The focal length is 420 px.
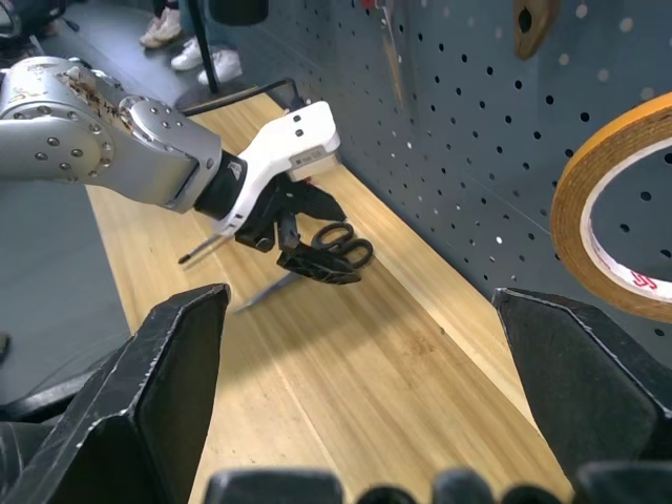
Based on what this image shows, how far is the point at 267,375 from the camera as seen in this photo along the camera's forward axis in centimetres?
33.3

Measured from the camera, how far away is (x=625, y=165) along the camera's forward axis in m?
0.14

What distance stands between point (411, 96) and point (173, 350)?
0.32 metres

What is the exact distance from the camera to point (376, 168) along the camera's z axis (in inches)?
17.30

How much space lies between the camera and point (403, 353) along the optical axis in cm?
33.9

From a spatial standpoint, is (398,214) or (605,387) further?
(398,214)

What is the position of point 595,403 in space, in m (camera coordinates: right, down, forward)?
(0.044, 0.025, 0.068)

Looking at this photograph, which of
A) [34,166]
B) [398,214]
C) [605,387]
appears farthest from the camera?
[398,214]

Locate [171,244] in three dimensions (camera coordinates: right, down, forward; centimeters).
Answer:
(-17.0, -0.8, 44.2)

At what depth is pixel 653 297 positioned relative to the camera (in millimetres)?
168

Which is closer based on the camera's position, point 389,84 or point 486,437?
point 486,437

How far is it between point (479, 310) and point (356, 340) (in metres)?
0.11

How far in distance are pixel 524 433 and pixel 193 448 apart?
28.5cm

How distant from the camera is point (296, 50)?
1.597 feet

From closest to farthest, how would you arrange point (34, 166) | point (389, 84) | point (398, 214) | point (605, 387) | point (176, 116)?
point (605, 387), point (34, 166), point (176, 116), point (389, 84), point (398, 214)

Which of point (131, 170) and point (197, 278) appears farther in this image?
point (197, 278)

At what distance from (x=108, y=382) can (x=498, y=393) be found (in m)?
0.31

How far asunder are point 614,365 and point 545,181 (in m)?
0.22

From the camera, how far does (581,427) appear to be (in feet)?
0.24

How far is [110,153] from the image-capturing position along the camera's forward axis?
23.2 centimetres

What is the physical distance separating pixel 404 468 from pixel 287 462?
0.265ft

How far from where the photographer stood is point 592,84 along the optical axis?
8.25 inches

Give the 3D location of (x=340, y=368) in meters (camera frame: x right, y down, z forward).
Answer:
(0.008, 0.094, 0.334)
